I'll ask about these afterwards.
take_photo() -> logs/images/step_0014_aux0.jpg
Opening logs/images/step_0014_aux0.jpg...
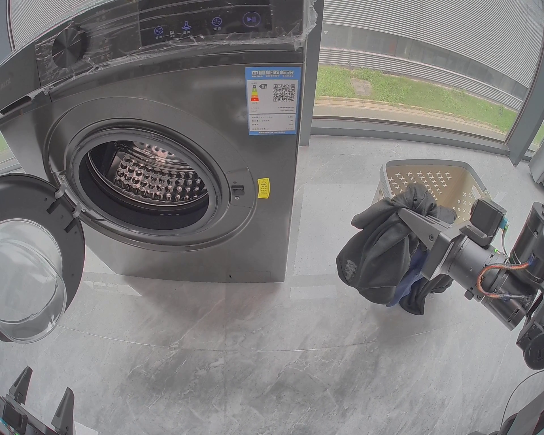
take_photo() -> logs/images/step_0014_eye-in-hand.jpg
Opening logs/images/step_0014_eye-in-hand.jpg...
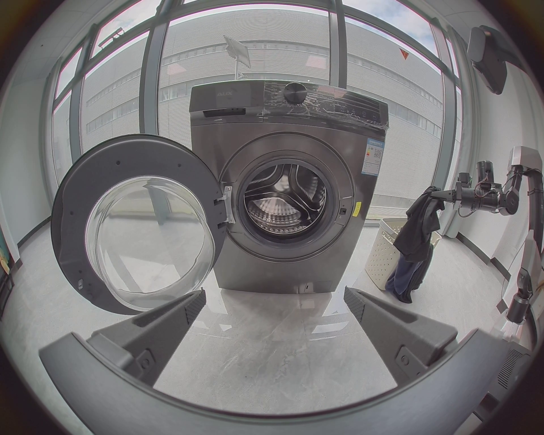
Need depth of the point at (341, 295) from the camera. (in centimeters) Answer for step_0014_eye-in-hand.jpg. around 67.7 centimeters
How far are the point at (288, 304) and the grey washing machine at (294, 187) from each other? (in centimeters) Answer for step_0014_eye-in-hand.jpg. around 57.3 centimeters
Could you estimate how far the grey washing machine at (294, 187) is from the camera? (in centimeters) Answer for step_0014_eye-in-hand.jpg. around 72.5 centimeters
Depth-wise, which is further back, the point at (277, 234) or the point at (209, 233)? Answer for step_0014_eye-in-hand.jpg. the point at (277, 234)
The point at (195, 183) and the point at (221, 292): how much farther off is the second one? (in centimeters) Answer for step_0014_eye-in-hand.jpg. around 33.9 centimeters
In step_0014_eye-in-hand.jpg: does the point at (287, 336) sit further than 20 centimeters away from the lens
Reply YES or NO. YES
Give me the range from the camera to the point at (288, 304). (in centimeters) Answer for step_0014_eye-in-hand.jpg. around 64.1 centimeters
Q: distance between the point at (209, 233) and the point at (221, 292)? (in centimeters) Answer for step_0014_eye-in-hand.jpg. around 50.7 centimeters
